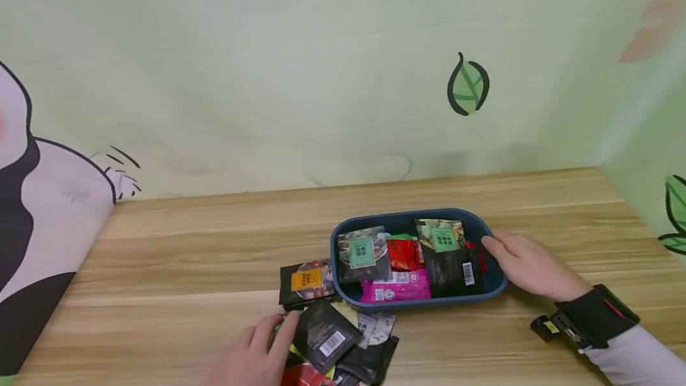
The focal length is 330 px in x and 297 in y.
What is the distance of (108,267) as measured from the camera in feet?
1.985

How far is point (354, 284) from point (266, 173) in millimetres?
300

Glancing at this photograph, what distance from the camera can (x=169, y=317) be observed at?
1.695ft

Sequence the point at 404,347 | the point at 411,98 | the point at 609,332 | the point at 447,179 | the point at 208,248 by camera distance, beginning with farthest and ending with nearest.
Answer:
the point at 447,179 → the point at 208,248 → the point at 411,98 → the point at 404,347 → the point at 609,332

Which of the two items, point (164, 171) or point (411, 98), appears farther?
point (164, 171)

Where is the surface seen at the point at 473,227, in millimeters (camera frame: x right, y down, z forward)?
(207, 60, 544)

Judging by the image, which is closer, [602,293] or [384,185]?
[602,293]

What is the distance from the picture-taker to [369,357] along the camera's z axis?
1.512 feet

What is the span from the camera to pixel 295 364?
0.448 metres

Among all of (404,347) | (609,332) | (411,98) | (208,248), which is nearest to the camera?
(609,332)

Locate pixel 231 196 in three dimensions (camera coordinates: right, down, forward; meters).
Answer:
(-0.240, 0.008, 0.708)

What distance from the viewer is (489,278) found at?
0.520 m

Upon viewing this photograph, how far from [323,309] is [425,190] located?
32.4cm

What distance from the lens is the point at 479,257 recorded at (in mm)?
516

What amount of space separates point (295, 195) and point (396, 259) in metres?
0.275

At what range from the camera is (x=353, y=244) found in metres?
0.519

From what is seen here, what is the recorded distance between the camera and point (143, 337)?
1.633ft

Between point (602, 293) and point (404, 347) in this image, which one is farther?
point (404, 347)

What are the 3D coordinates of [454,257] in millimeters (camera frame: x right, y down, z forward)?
(166, 106, 510)

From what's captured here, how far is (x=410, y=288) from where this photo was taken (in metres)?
0.481

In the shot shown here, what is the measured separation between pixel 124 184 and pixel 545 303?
31.32 inches

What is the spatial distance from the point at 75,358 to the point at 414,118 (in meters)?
0.666

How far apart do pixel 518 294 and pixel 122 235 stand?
2.369 ft
